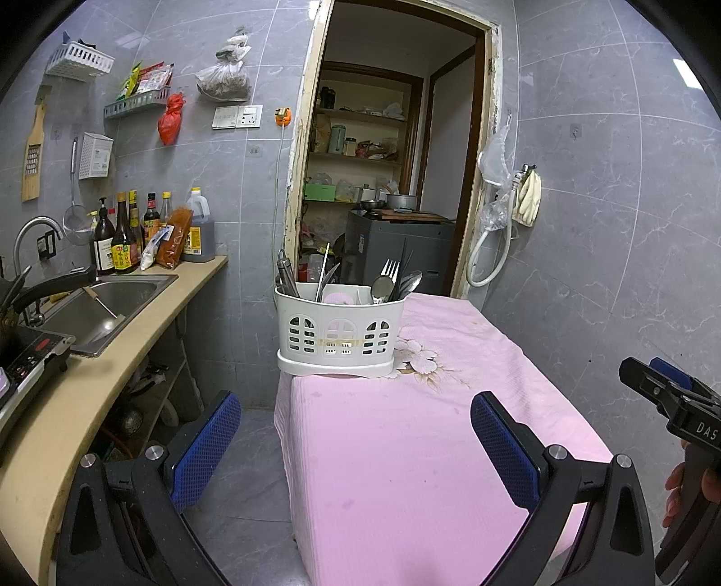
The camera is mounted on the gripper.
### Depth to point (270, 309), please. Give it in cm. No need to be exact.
Roughly 102cm.

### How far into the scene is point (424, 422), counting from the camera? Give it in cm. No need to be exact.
Roughly 35cm.

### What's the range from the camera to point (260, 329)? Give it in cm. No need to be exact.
Roughly 105cm.

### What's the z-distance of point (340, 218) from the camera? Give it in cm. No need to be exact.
Roughly 217cm.

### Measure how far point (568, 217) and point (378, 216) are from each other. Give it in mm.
Roughly 926mm.

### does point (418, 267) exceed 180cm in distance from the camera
No.

